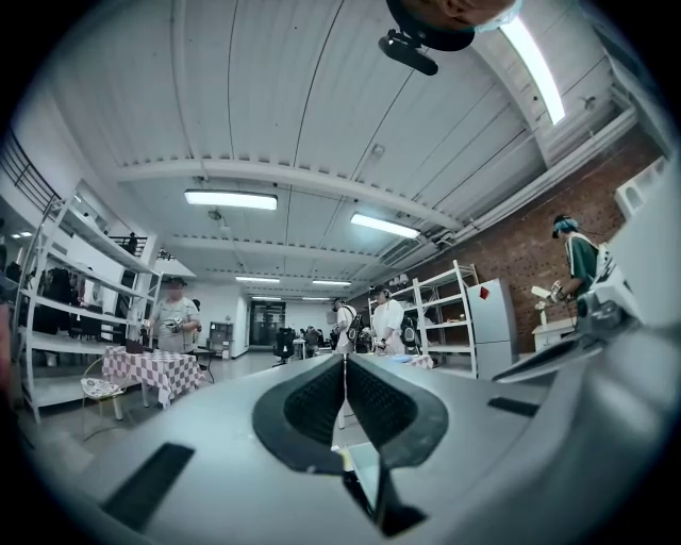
Q: which is deeper the surface at x=493, y=286 or the surface at x=282, y=314
Tell me briefly.
A: The surface at x=282, y=314, I'd say.
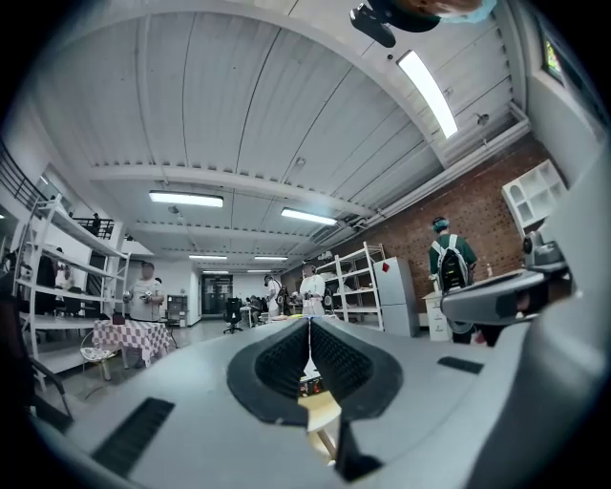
Q: which is deeper the surface at x=249, y=186 or the surface at x=370, y=227
Tell me briefly.
A: The surface at x=370, y=227, I'd say.
